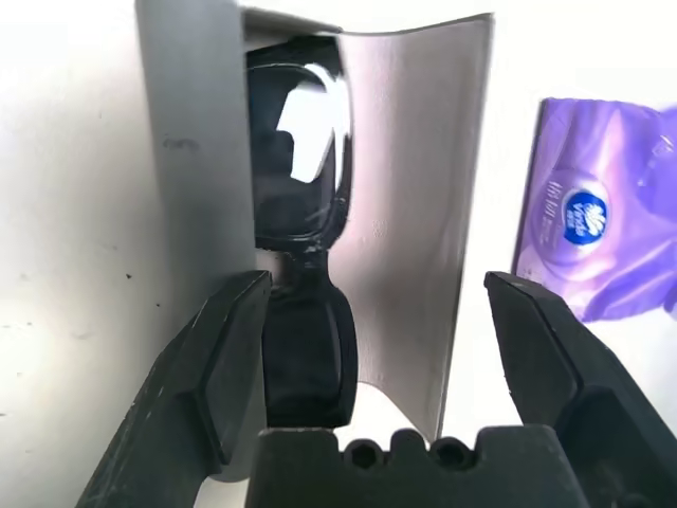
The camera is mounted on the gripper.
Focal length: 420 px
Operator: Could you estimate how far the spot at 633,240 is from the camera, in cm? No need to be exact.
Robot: Maybe 20cm.
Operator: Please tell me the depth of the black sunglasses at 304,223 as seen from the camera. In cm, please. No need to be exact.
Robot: Approximately 13cm.
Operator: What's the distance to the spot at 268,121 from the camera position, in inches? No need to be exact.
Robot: Estimated at 5in.
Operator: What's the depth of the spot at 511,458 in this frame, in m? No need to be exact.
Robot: It's about 0.06m away.
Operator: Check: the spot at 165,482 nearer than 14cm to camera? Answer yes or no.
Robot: Yes.
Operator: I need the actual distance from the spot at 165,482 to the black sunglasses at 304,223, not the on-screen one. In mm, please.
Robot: My estimate is 77mm.
